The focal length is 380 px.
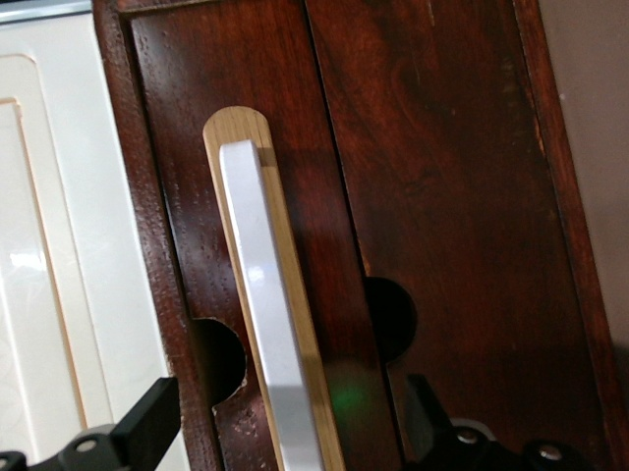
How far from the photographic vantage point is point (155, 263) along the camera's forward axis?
0.169m

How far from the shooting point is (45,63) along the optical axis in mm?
166

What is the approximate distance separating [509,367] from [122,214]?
7.52 inches

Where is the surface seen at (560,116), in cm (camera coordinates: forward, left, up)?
(17.5, -11.3, 5.8)

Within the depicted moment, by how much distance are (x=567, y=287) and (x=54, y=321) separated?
23.6 centimetres

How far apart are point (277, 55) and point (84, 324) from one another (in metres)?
0.148

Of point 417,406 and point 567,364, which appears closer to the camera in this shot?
point 417,406

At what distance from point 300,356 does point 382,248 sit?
0.201ft

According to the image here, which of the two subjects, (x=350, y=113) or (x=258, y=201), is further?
(x=350, y=113)

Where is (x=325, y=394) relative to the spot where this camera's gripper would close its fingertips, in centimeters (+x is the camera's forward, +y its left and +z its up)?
(0.2, -1.6, -1.5)

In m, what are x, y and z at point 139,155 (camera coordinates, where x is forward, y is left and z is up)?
(0.166, 0.078, 0.037)

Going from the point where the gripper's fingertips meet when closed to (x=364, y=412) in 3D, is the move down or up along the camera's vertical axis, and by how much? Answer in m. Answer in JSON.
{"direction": "down", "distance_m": 0.026}

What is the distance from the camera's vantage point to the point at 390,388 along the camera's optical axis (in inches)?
6.85

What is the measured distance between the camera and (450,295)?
175 millimetres

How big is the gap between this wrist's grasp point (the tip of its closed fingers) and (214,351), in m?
0.035

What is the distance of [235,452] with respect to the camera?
0.173 m

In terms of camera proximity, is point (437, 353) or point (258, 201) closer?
point (258, 201)

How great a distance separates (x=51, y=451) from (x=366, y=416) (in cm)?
14.2

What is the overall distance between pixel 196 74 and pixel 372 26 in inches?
3.20

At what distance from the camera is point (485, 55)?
172 mm

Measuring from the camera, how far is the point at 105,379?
170 millimetres

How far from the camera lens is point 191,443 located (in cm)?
17.1

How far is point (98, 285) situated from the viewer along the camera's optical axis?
0.169m

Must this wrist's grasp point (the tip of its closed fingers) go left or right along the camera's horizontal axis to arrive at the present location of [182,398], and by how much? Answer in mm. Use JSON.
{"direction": "left", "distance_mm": 49}

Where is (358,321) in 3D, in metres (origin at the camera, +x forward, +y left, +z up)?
(0.172, -0.018, -0.036)
